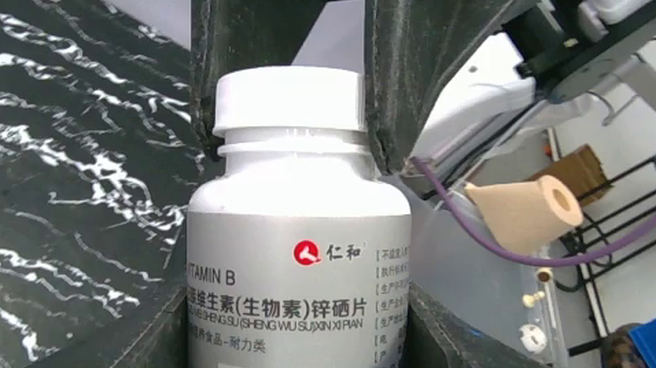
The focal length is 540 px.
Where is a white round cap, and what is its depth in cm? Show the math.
Position in the image: (273, 96)
Opposite edges: (216, 101), (363, 97)
Apparent span = √((363 − 216)² + (101 − 97)²) = 147 px
Actual span ≈ 3.1 cm
Distance from the camera = focal length × actual span ÷ apparent span = 540 × 3.1 ÷ 147 = 11.4 cm
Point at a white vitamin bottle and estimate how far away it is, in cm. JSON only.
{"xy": [297, 254], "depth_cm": 10.2}
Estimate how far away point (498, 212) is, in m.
0.874
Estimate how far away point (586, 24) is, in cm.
41.3
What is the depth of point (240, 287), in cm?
10.4
